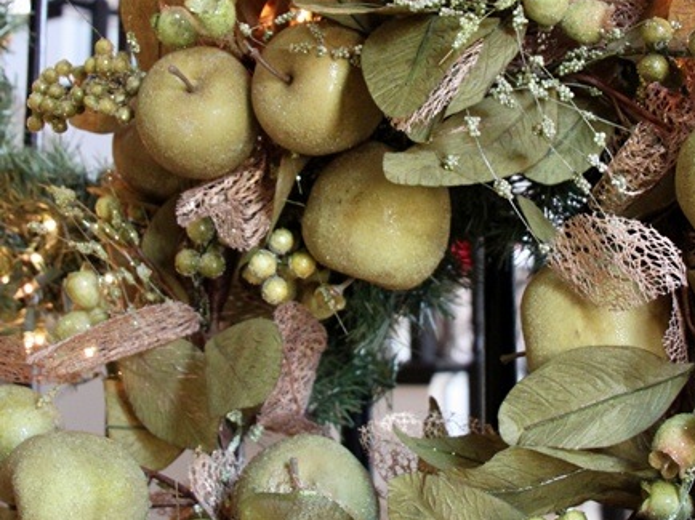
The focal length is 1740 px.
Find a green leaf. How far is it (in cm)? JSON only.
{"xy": [590, 397], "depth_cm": 79.5}
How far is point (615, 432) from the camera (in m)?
0.792
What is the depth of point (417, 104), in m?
0.821
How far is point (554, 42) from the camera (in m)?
0.870
